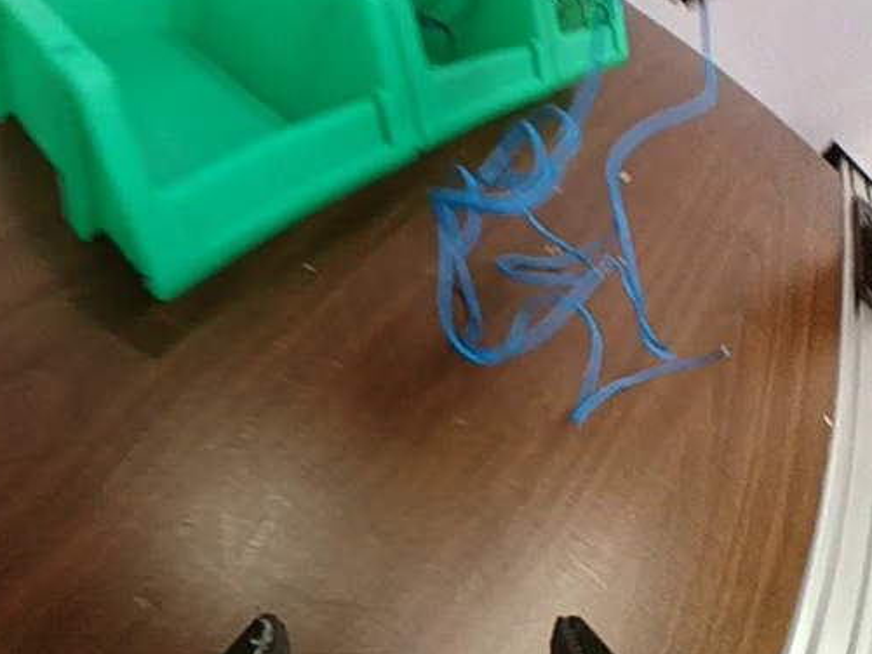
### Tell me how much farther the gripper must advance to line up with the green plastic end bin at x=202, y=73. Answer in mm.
218 millimetres

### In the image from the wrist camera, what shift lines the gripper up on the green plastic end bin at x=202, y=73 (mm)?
left 105 millimetres, then up 102 millimetres

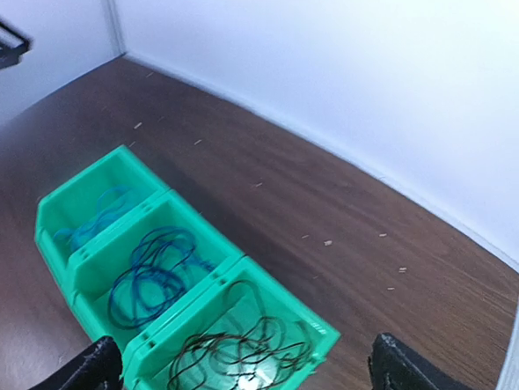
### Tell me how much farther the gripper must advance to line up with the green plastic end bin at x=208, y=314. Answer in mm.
151 millimetres

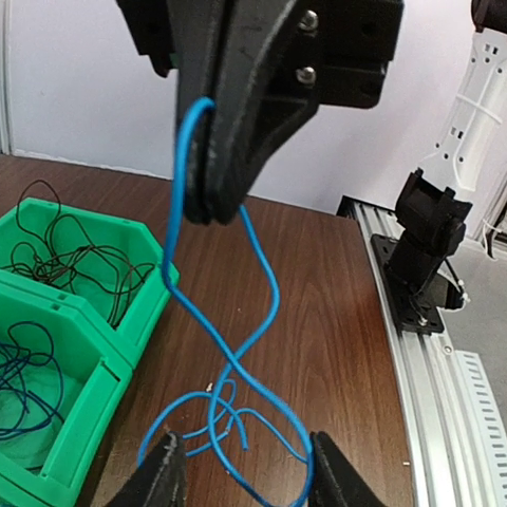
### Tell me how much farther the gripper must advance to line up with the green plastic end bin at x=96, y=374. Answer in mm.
111 millimetres

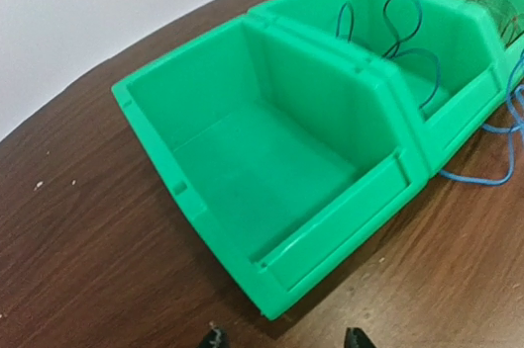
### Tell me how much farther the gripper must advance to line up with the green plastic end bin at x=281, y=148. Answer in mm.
172 millimetres

